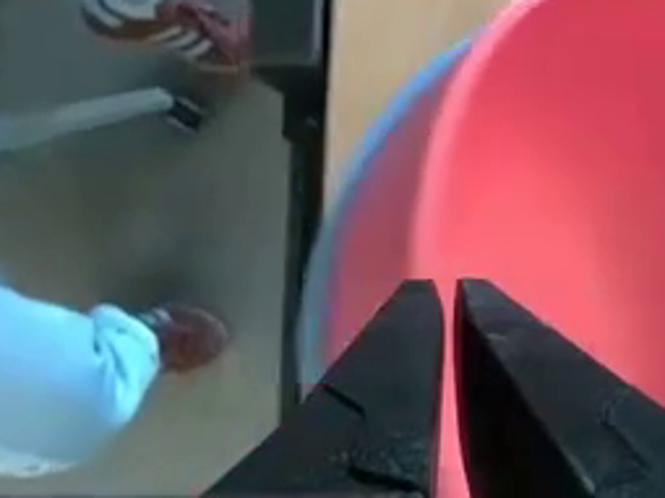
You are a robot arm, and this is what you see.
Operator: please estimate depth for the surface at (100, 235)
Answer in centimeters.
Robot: 113.6 centimeters.
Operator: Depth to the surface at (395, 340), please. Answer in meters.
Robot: 0.086 meters.
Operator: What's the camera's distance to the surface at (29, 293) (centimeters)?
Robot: 115.3 centimeters.
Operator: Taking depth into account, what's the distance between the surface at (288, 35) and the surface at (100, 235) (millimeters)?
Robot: 904 millimeters.
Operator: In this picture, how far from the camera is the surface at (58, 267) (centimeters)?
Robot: 114.5 centimeters.
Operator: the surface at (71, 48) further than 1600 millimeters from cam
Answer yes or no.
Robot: No.
